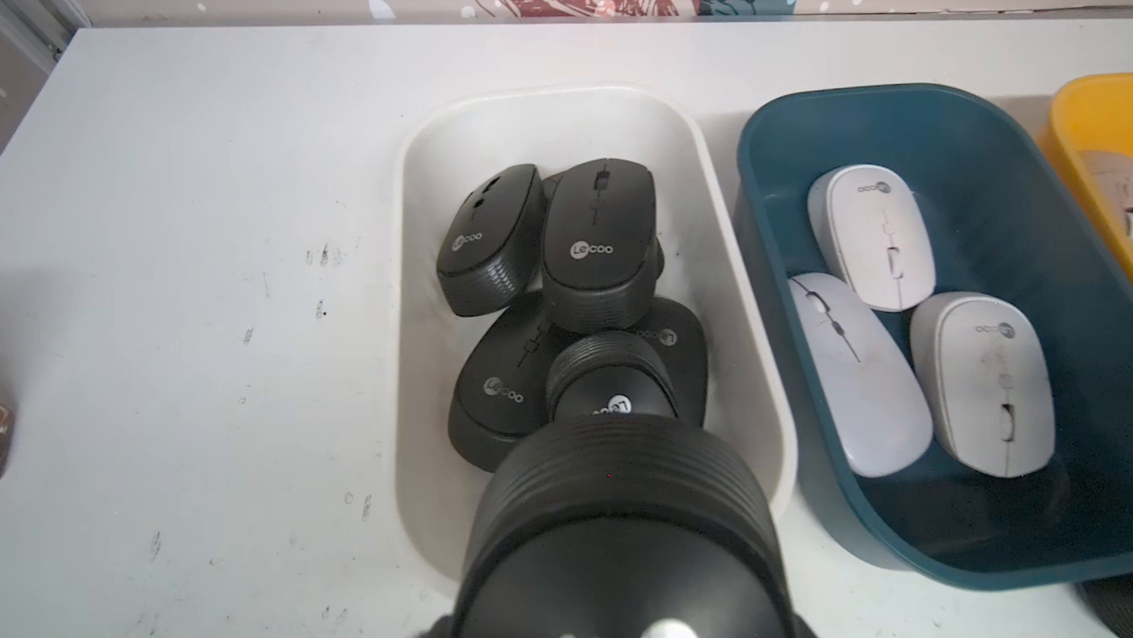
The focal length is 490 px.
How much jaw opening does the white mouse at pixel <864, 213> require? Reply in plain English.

About 6.1 centimetres, judging by the image.

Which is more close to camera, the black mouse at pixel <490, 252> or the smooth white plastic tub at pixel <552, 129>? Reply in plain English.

That's the black mouse.

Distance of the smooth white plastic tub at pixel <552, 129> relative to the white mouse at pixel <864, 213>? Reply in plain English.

That's roughly 19.1 centimetres.

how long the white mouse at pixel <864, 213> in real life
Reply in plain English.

Roughly 8.8 centimetres.

